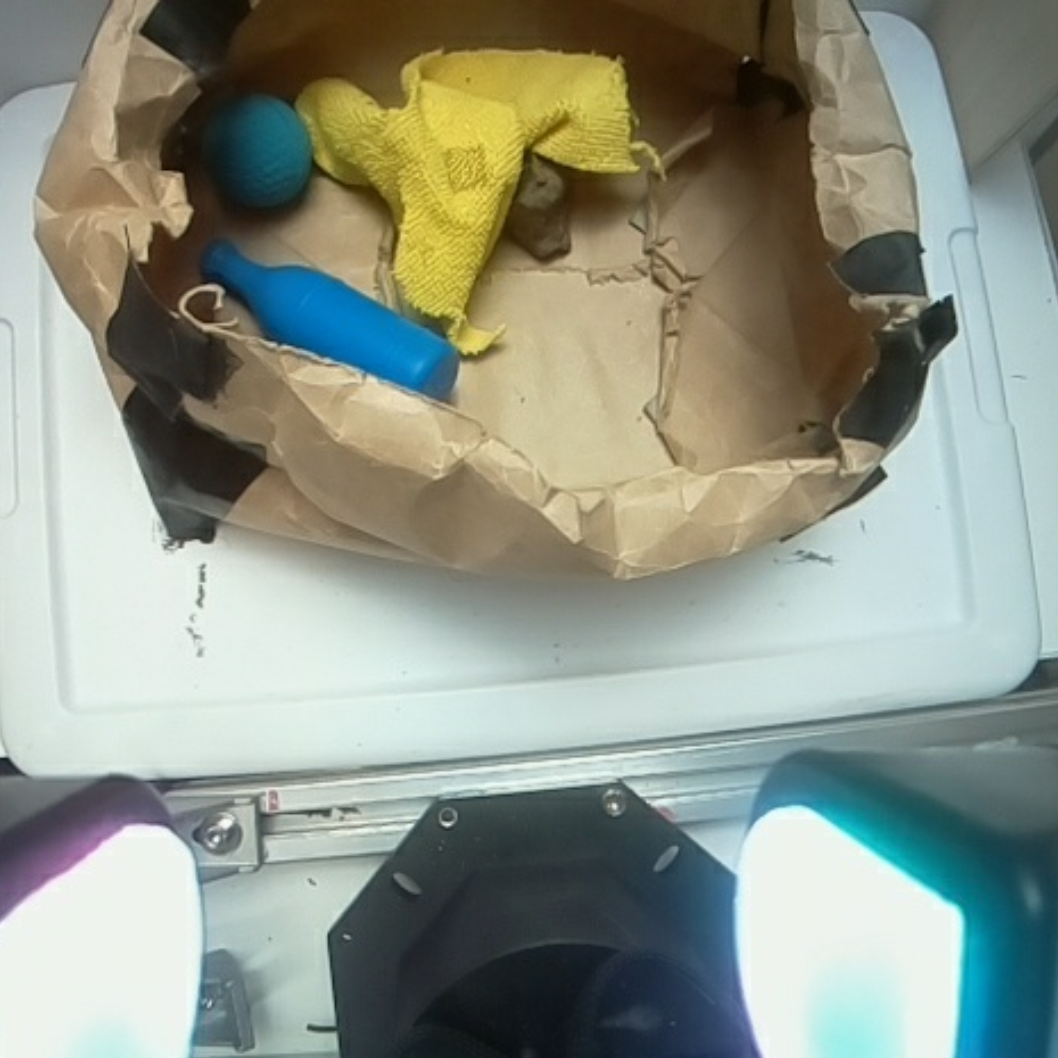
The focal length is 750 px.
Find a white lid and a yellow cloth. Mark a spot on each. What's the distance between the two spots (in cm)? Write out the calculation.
White lid: at (501, 640), depth ≈ 28.7 cm
Yellow cloth: at (467, 146), depth ≈ 26.0 cm
Gap in the image plane ≈ 17.7 cm
Depth gap = 28.7 − 26.0 = 2.7 cm
Total distance = √(gap in the image plane² + depth gap²) = √(17.7² + 2.7²) = 17.9 cm
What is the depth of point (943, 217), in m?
0.295
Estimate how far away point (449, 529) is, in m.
0.197
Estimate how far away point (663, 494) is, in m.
0.186
